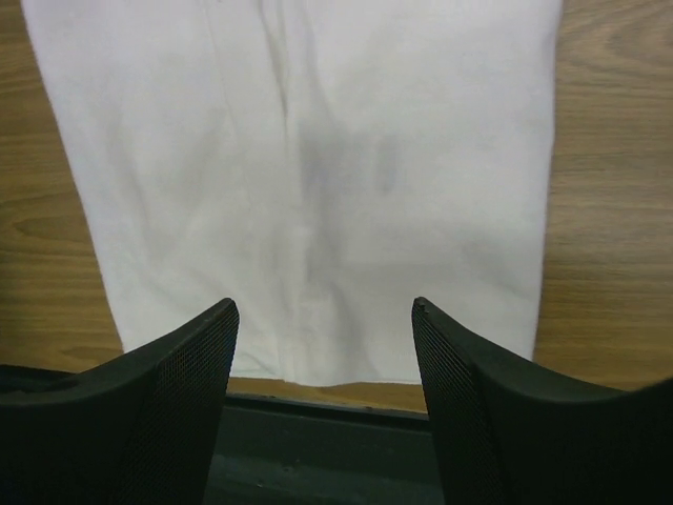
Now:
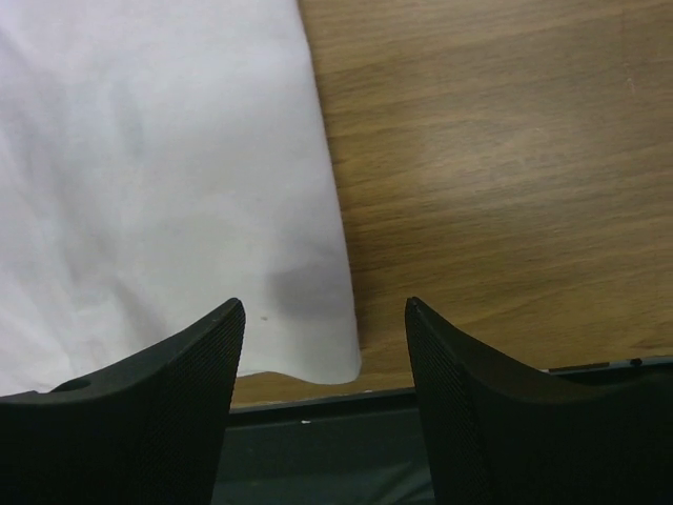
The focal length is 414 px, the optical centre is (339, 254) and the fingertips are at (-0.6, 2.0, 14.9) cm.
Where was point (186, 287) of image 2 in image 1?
[388, 299]
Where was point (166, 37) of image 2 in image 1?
[439, 109]
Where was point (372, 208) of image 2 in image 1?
[567, 268]
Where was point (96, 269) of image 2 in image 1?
[325, 272]
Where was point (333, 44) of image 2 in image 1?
[572, 133]
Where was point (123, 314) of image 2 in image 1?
[336, 311]
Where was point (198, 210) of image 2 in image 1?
[419, 241]
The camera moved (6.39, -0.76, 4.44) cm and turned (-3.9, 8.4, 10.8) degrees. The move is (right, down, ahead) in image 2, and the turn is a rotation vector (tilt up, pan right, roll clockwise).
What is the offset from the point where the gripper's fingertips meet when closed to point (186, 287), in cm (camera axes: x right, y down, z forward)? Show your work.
In image 1: (388, 299)
Lens distortion: small
Without the rotation = (388, 299) rotated by (3.9, -8.4, -10.8) degrees = (332, 266)
Disparity in x = 332 - 186 = 146 px
Pixels from centre = 332 - 339 = -7 px
Depth = (focal length · move right - pixels from centre · move ahead) / disparity = (414 · 6.39 - (-7) · 4.44) / 146 = (2645.46 - (-31.08)) / 146 = 2676.54 / 146 = 18.3 cm
Right of the camera = (x - centre x) · depth / focal length = (186 - 339) · 18.3 / 414 = -6.8 cm
Down from the camera = (y - centre y) · depth / focal length = (287 - 254) · 18.3 / 414 = 1.5 cm
Offset = (right, down, depth) - fingertips = (-6.8, 1.5, 18.3) - (-0.6, 2.0, 14.9) = (-6.2, -0.5, 3.4) cm
Between the fingers? no
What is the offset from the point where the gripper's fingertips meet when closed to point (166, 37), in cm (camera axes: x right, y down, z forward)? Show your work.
In image 1: (439, 109)
Lens distortion: small
Without the rotation = (439, 109) rotated by (3.9, -8.4, -10.8) degrees = (347, 69)
Disparity in x = 347 - 166 = 181 px
Pixels from centre = 347 - 339 = 8 px
Depth = (focal length · move right - pixels from centre · move ahead) / disparity = (414 · 6.39 - 8 · 4.44) / 181 = (2645.46 - 35.52) / 181 = 2609.94 / 181 = 14.4 cm
Right of the camera ≈ -6.1 cm
Down from the camera ≈ -7.7 cm
Offset = (right, down, depth) - fingertips = (-6.1, -7.7, 14.4) - (-0.6, 2.0, 14.9) = (-5.5, -9.7, -0.5) cm
Between the fingers? no
